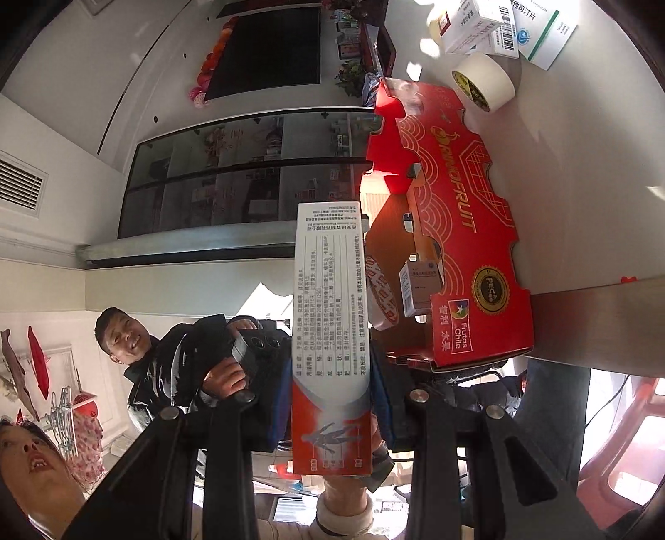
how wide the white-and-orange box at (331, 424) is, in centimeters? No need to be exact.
3cm wide.
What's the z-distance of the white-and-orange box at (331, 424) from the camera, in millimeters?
Estimated at 95mm.
